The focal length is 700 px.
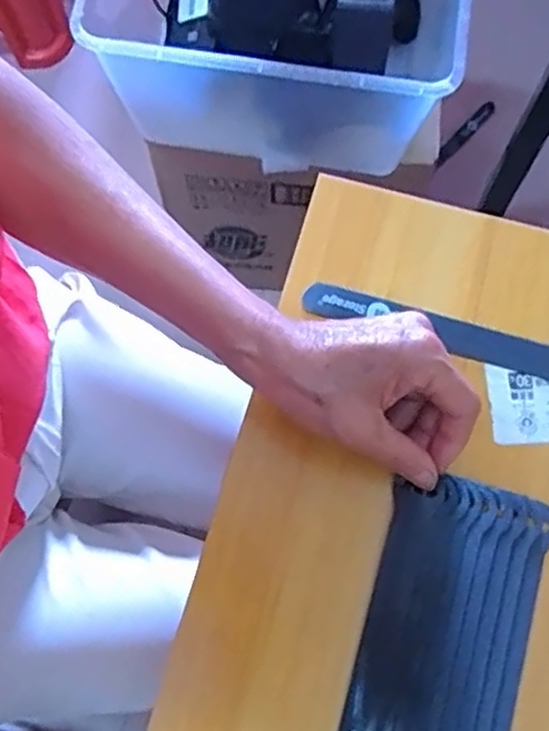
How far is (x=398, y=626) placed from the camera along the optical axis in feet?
1.11

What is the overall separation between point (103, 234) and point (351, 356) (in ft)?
0.44

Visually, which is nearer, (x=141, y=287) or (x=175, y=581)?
(x=141, y=287)

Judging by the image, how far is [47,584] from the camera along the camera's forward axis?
1.372 ft

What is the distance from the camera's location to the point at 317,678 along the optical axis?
1.090 feet

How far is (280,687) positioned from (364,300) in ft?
0.69

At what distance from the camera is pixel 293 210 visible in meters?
0.76

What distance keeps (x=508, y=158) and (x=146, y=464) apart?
89.4 cm

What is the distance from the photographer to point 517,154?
1137mm

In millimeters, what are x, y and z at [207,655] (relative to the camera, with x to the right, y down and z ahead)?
(-34, 146, 336)

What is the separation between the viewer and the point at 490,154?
3.675ft

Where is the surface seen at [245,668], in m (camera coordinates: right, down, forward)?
(-0.014, 0.151, 0.334)

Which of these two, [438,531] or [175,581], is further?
[175,581]

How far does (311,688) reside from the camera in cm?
33.0

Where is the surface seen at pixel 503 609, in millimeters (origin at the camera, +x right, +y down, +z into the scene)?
(115, 122, 340)

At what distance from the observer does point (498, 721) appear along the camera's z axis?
323mm

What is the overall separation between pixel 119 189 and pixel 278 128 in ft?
1.07

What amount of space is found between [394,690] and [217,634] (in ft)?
0.30

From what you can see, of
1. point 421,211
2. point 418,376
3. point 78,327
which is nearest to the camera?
point 418,376

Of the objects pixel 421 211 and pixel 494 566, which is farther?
pixel 421 211

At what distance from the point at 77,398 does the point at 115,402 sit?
3.1 centimetres

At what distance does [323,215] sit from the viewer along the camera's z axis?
1.388 feet

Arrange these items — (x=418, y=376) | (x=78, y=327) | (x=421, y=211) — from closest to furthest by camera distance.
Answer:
(x=418, y=376) < (x=421, y=211) < (x=78, y=327)
